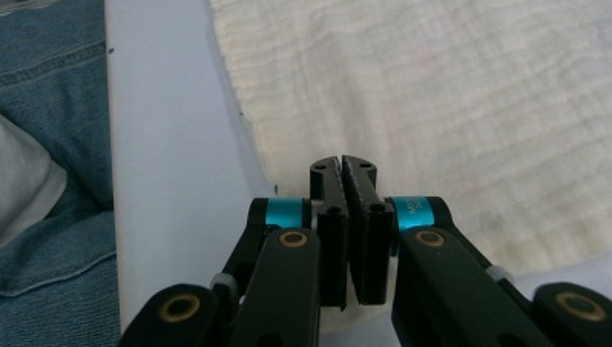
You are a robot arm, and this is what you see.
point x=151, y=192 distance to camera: 5 inches
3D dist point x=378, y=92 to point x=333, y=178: 2 inches
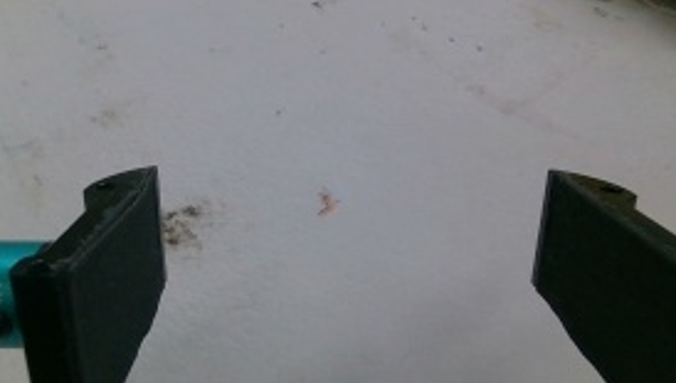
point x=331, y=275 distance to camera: 7 inches
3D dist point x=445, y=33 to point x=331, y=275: 6 inches
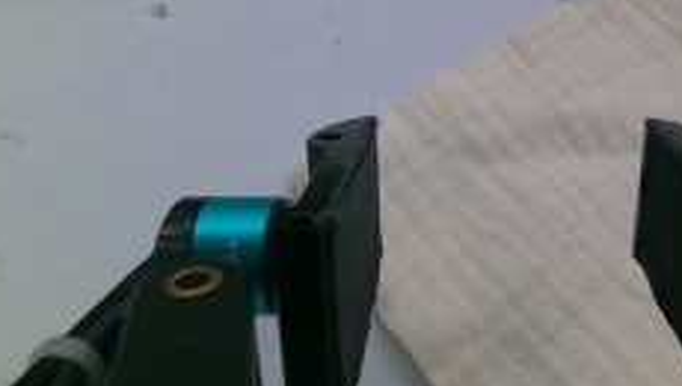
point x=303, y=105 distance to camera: 8 inches
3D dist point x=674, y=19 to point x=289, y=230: 8 inches
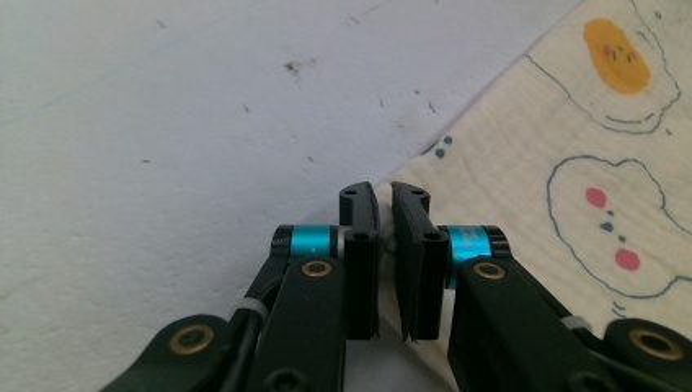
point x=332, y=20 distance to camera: 6 inches
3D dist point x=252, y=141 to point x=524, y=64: 5 inches
